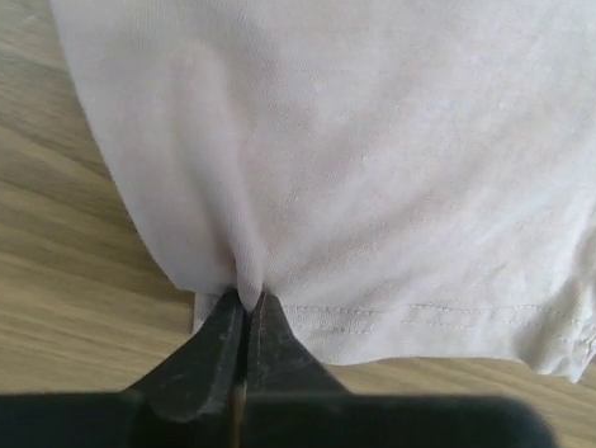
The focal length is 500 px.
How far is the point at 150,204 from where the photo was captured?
125 mm

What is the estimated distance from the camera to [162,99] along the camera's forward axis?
11.2 centimetres

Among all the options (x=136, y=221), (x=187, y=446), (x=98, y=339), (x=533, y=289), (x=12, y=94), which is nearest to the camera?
(x=187, y=446)

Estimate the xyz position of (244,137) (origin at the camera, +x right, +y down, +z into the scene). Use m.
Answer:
(-0.013, -0.021, 0.121)

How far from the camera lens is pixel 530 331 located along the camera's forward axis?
0.180 meters

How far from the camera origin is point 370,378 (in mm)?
182

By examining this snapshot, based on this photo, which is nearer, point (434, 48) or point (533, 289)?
point (434, 48)

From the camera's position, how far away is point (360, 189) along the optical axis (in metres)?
0.134

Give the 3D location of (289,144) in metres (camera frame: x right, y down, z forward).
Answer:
(-0.002, -0.020, 0.123)

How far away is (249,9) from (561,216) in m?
0.111

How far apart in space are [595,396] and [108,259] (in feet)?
0.687

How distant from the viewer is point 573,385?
0.208m

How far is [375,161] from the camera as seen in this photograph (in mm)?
130

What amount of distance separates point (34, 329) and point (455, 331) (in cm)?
13.7

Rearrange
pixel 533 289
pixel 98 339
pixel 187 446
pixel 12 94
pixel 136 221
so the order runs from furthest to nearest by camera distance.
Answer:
pixel 533 289 > pixel 98 339 > pixel 136 221 > pixel 12 94 > pixel 187 446

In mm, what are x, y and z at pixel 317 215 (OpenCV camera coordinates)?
(5, -2, 135)

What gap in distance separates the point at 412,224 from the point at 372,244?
0.013 meters

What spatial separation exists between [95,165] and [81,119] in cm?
1.2

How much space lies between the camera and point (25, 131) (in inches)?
4.32

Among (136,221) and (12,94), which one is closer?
(12,94)

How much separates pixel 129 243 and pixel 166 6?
0.199 ft

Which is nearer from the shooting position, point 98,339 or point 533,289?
point 98,339

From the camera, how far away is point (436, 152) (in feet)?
0.436
